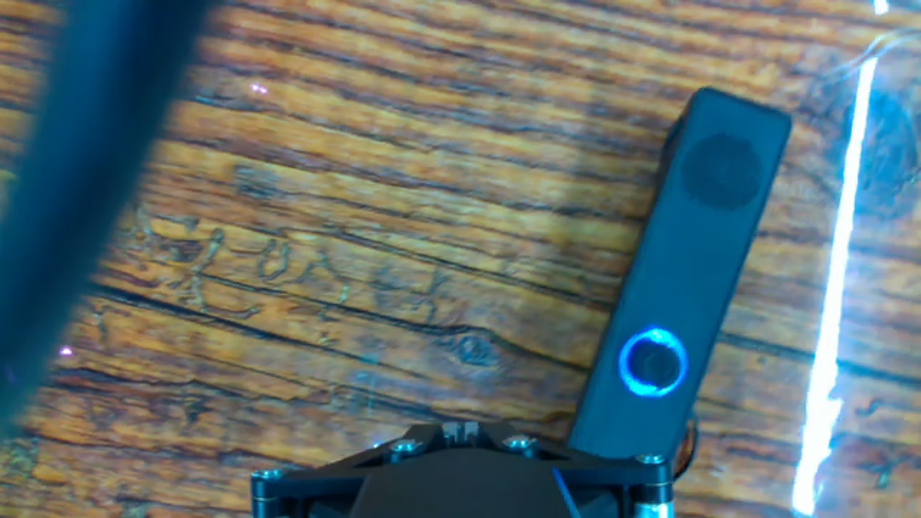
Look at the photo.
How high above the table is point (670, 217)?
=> Measured up from the table, point (670, 217) is at 5.7 centimeters.
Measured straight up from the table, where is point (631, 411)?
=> Relative to the table, the height of point (631, 411) is 5.9 centimeters.
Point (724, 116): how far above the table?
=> Measured up from the table, point (724, 116) is at 5.8 centimeters.
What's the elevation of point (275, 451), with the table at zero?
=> Measured up from the table, point (275, 451) is at 0.0 centimeters.
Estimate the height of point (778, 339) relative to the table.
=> Relative to the table, the height of point (778, 339) is 0.0 centimeters.
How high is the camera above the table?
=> The lens's height over the table is 42.0 centimeters.
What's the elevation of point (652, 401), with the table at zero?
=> Relative to the table, the height of point (652, 401) is 6.0 centimeters.
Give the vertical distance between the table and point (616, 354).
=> Relative to the table, the height of point (616, 354) is 5.6 centimeters.
